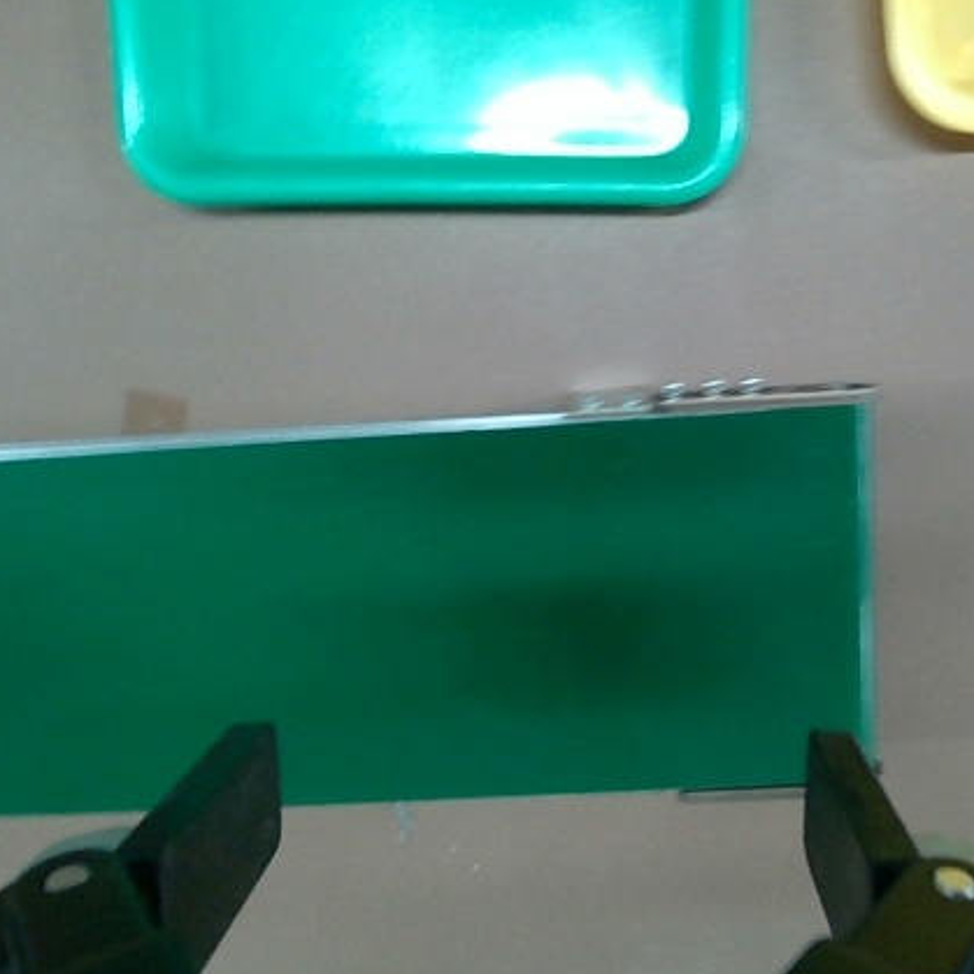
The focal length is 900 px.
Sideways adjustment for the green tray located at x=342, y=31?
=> Roughly 10.0 cm left.
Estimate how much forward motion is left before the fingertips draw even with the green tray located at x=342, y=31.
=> 23.9 cm more.
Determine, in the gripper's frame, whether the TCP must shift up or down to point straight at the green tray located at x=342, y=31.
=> You'd move up.
